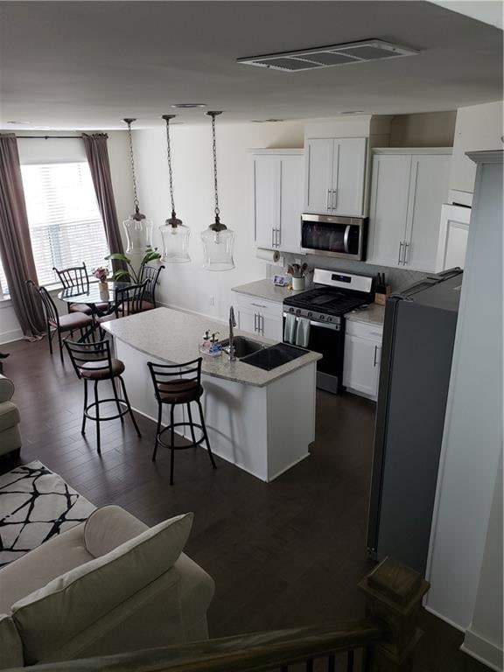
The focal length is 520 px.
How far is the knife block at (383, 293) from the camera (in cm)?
574.2
